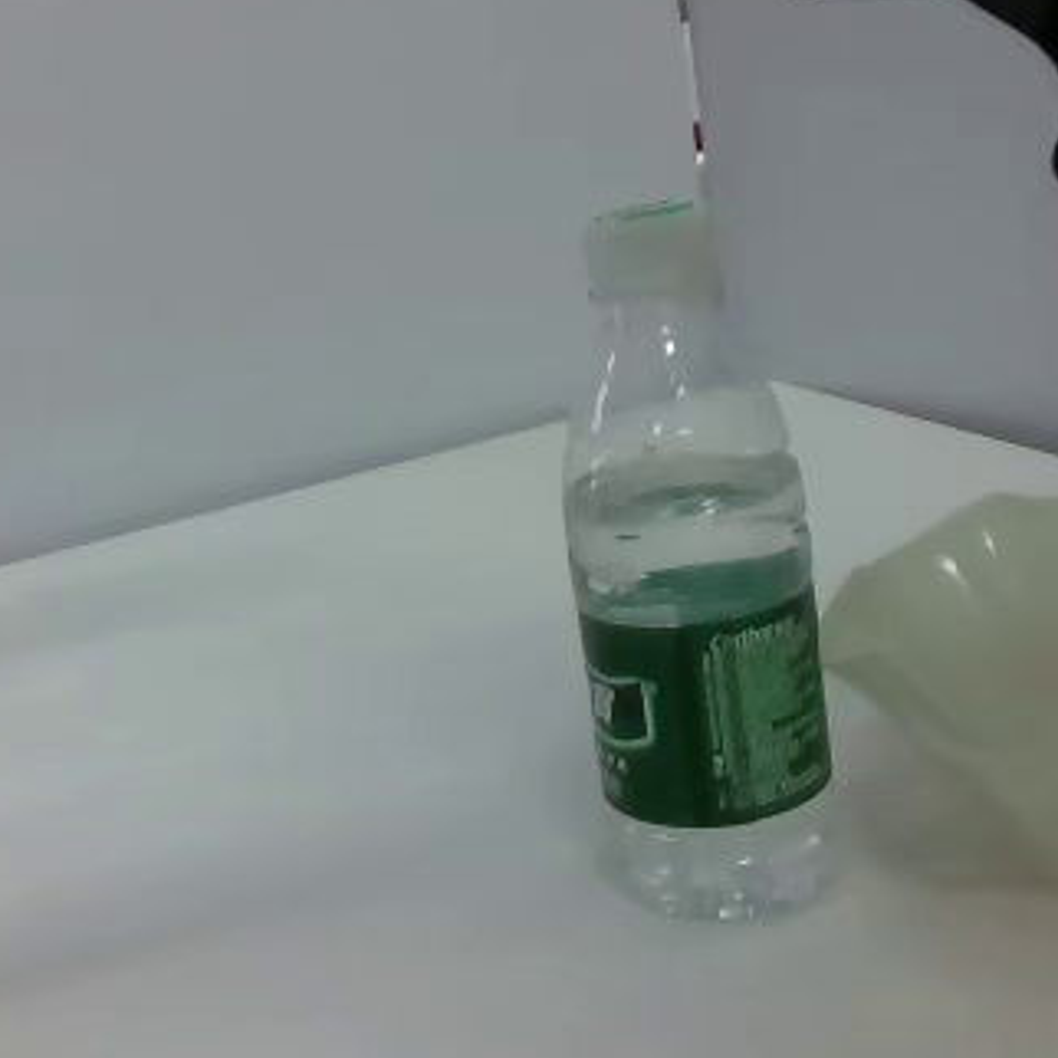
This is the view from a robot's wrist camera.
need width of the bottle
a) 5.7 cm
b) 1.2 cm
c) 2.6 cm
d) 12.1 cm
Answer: a) 5.7 cm
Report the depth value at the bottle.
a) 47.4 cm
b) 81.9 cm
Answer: a) 47.4 cm
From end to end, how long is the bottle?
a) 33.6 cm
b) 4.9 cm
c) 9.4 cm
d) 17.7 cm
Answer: d) 17.7 cm
